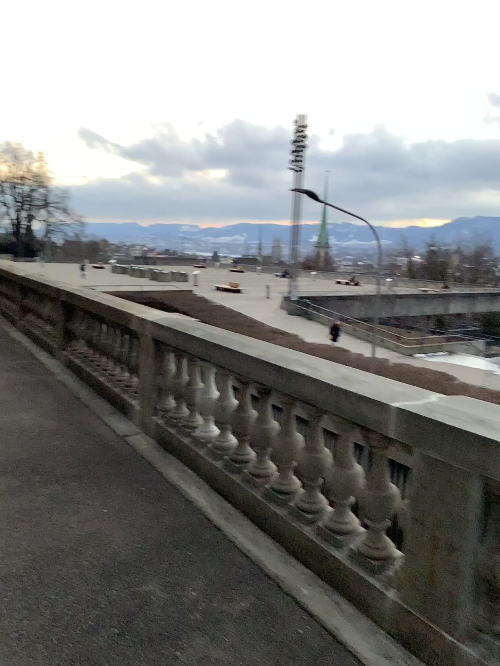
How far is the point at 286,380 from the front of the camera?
10.4 feet

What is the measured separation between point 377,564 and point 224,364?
1.71 meters

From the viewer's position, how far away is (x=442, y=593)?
2.25 meters

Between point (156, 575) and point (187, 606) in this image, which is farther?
point (156, 575)

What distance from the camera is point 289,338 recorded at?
11.7 feet

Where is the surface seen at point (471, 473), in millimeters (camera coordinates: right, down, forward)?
(844, 561, 2104)

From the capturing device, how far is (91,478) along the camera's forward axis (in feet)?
12.9

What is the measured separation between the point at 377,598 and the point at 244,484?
1.28m

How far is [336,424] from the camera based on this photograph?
2.91 metres

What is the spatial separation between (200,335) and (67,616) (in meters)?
2.07

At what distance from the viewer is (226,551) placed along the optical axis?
312 centimetres

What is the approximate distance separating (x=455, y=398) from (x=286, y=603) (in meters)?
1.29

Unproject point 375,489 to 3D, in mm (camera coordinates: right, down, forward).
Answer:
(611, 793, 2689)

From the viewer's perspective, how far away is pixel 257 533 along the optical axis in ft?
10.9

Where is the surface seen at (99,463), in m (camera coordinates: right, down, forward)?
(-1.14, 1.05, 4.23)

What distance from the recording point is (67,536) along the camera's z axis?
316 cm

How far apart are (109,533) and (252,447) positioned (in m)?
1.05

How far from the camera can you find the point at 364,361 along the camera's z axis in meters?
3.06

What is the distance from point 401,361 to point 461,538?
109 cm
